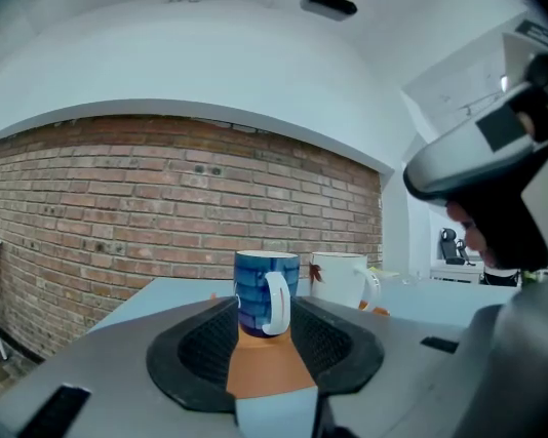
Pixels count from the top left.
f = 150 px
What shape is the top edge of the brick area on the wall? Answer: The top edge of the brick area looks curved, like a wide arch.
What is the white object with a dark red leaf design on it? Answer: A mug
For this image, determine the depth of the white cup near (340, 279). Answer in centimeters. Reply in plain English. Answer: 17.1 cm, roughly.
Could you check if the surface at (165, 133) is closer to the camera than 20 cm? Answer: No.
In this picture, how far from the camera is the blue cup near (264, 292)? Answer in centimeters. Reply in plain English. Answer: 13.6 cm or so.
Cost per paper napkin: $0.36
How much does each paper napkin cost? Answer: $0.36
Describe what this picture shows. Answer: A wide-angle view from a gripper shows a blue mug and a white mug near a pale tabletop, with a brick wall behind them and a hand holding a device on the right.
